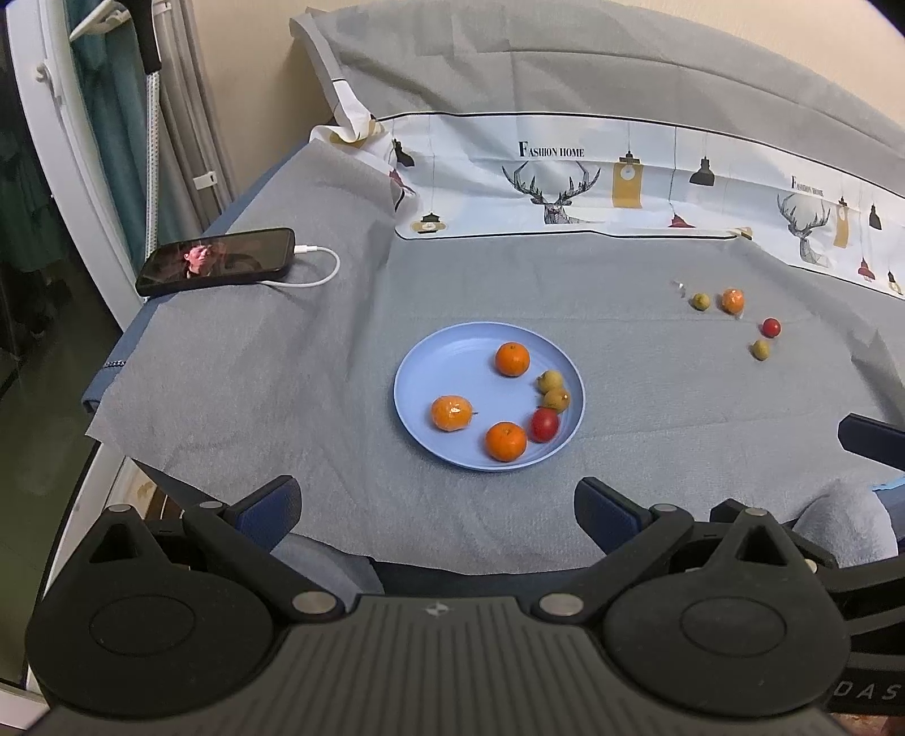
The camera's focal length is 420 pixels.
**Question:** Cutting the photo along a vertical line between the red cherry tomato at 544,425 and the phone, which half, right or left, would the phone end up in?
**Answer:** Left

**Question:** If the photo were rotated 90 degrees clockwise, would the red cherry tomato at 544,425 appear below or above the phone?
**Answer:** Below

